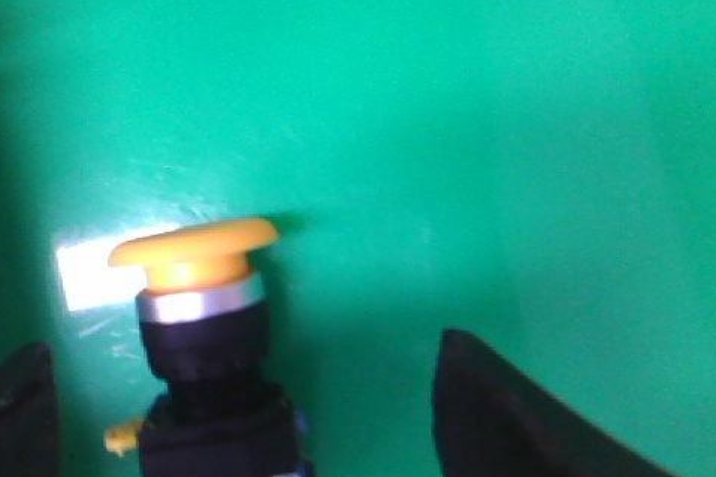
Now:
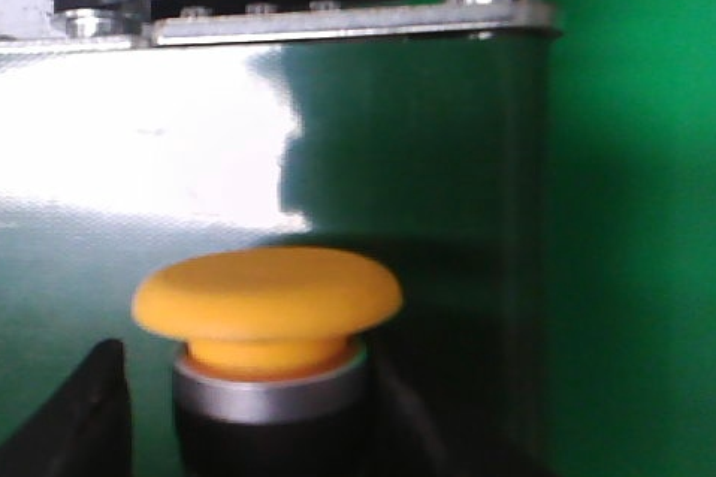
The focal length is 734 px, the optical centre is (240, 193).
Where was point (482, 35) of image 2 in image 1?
out of view
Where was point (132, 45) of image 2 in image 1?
out of view
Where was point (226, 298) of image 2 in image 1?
moved
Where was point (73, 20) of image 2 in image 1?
out of view
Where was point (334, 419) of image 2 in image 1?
on the gripper
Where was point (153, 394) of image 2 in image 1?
on the gripper
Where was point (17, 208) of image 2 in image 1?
out of view
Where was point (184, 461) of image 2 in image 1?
on the gripper
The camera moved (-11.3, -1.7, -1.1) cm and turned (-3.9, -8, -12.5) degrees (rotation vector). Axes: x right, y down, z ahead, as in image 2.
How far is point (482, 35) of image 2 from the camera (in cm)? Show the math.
Match in image 1: out of view, so can't triangulate
Estimated depth ≈ 14.6 cm
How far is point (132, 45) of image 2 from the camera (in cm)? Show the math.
Match in image 1: out of view, so can't triangulate
Estimated depth ≈ 15.8 cm
